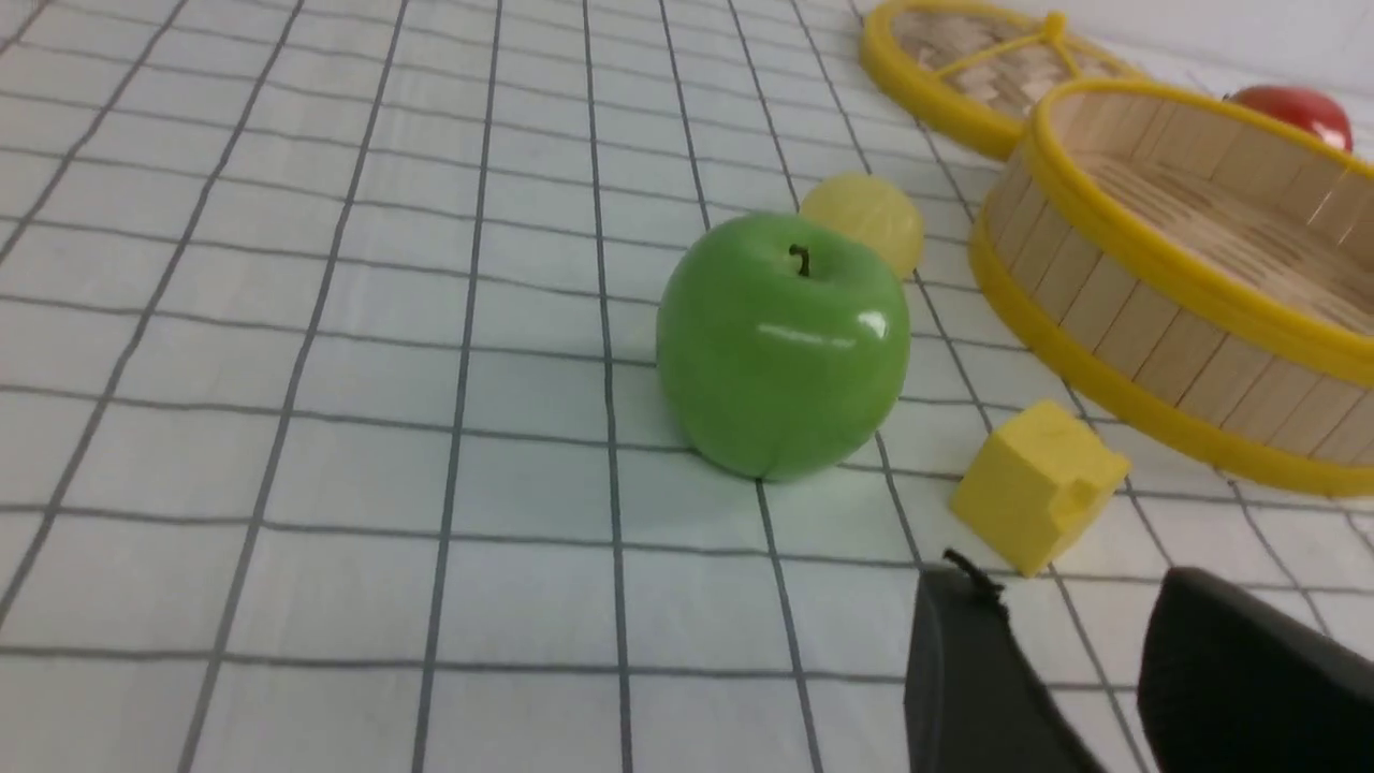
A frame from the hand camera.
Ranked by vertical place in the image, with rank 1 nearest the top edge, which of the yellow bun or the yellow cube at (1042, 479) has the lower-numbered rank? the yellow bun
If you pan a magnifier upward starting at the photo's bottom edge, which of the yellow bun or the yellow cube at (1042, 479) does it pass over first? the yellow cube
